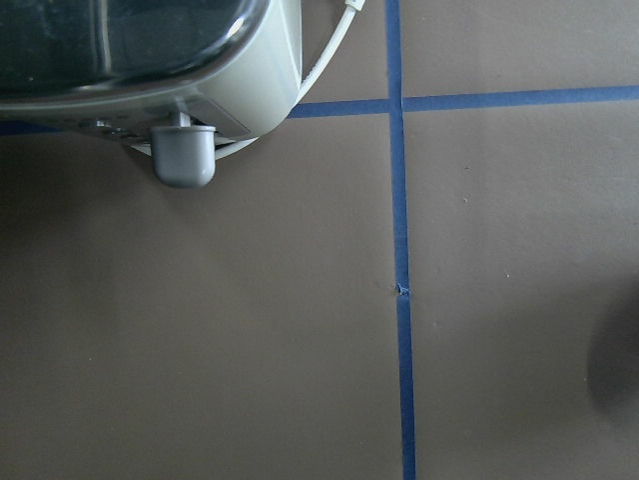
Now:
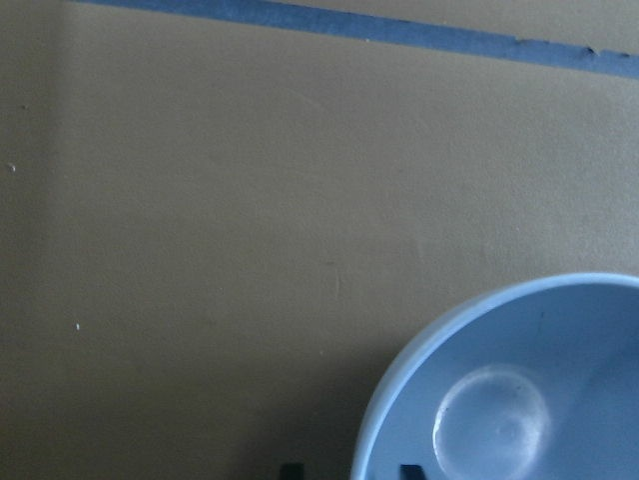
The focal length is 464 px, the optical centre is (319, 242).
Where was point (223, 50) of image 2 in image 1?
[566, 119]
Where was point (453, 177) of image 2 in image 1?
out of view
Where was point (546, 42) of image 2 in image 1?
out of view
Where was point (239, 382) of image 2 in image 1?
[593, 293]
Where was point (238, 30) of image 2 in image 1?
[572, 106]
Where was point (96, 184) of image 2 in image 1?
[508, 201]
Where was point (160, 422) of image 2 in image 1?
[555, 318]
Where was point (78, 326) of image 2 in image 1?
[508, 276]
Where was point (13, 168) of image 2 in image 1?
[466, 200]
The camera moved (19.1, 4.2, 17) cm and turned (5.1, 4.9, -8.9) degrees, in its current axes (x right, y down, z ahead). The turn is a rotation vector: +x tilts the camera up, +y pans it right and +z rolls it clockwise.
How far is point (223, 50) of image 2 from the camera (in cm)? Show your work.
In image 1: (566, 119)
Lens distortion: small
Corrected for the turn = (566, 119) rotated by (-5.1, -4.9, 8.9) degrees = (526, 200)
Disparity in x = 526 - 223 = 303 px
Pixels from centre = 526 - 319 = 207 px
Depth = (focal length * move right - pixels from centre * move ahead) / disparity = (464 * 19.1 - 207 * 17) / 303 = (8862.4 - 3519) / 303 = 5343.4 / 303 = 17.6 cm
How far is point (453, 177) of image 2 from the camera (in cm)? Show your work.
In image 1: out of view, so can't triangulate
Depth: about 18.4 cm
